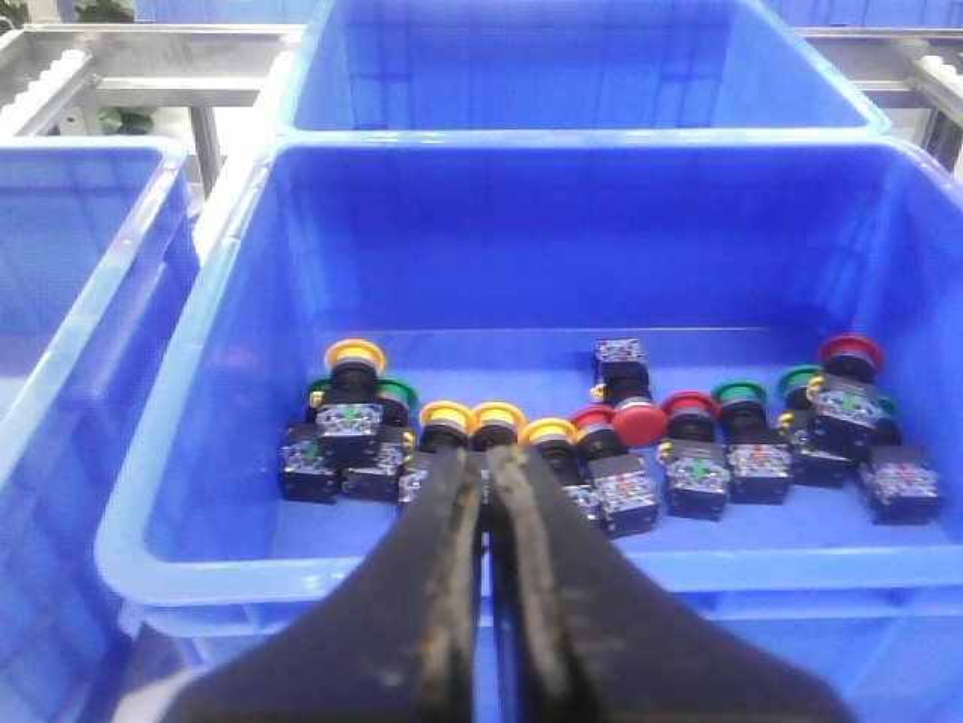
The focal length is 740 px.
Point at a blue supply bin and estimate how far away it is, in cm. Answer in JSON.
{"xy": [399, 67], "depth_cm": 76.3}
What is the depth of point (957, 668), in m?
0.302
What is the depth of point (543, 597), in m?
0.079
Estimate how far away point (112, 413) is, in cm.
34.5
